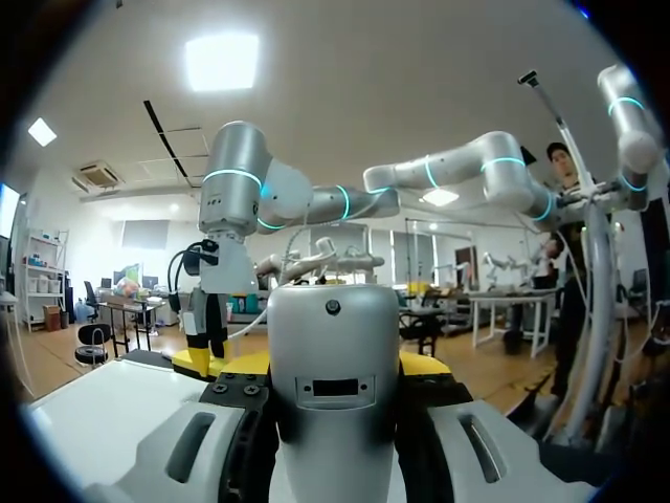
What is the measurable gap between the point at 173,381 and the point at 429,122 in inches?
106.25

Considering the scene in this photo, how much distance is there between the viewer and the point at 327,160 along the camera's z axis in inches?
111.86

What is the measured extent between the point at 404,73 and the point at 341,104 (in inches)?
27.39

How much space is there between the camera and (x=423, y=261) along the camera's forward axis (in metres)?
4.827

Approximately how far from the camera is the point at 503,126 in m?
1.657

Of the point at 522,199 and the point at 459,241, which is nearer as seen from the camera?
the point at 522,199

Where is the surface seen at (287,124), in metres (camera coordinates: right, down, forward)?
(-0.568, -1.454, 2.028)

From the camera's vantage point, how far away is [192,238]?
13.276ft

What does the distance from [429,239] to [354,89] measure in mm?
4089

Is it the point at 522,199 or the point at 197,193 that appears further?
the point at 197,193

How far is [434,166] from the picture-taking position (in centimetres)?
50.3

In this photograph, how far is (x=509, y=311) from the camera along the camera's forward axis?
276.9 centimetres

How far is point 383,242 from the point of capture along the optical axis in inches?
208.79

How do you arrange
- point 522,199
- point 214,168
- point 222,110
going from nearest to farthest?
point 214,168 < point 522,199 < point 222,110

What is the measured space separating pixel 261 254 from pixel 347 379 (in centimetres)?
476.3

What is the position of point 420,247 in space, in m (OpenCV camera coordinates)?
(1.830, -0.255, 4.833)

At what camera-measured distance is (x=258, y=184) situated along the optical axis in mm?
316

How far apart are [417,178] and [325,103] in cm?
177.5

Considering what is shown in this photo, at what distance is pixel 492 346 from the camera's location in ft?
8.073

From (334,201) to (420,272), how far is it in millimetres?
4420

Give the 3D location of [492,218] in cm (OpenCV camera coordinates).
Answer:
(348.2, -92.6, 414.5)

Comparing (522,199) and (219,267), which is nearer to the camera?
(219,267)

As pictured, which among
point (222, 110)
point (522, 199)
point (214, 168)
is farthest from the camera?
point (222, 110)
